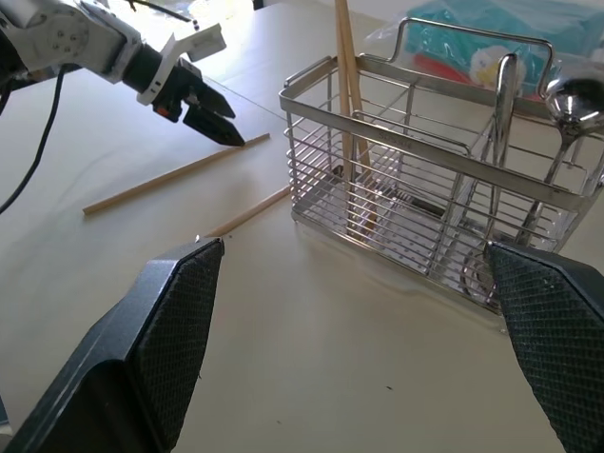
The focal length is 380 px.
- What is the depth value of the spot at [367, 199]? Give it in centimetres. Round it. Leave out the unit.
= 36
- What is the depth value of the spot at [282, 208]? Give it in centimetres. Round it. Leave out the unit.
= 40
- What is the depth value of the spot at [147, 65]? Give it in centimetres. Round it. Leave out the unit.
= 37
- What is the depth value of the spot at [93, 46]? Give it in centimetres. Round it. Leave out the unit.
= 34
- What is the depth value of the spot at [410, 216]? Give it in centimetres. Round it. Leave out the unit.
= 37
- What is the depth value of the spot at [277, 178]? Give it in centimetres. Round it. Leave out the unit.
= 43
